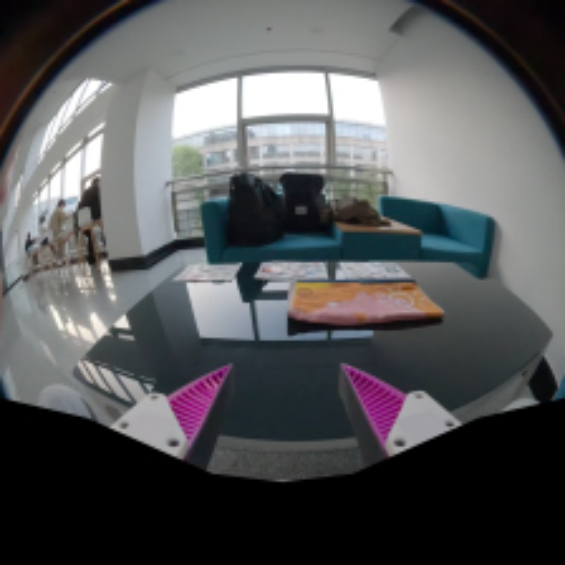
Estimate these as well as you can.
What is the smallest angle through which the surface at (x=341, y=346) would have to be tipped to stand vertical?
about 90°
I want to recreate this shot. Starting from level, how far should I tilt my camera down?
about 24°
